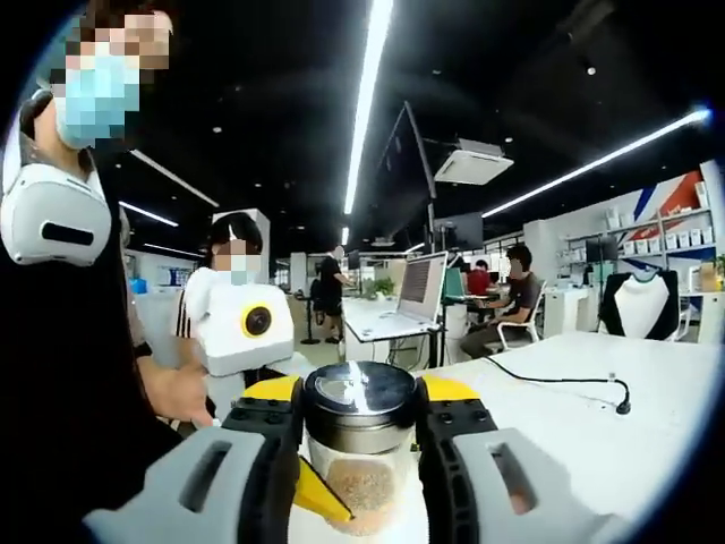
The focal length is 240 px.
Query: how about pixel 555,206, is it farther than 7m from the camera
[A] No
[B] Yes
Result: A
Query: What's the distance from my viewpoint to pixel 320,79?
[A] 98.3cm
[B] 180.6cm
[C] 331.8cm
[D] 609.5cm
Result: B
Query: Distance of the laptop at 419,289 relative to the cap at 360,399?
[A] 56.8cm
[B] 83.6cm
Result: B
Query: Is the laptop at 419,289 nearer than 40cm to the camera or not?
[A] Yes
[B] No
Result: B
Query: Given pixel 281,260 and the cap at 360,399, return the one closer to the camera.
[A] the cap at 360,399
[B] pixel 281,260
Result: A
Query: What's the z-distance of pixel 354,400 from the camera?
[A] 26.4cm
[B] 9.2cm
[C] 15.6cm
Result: B
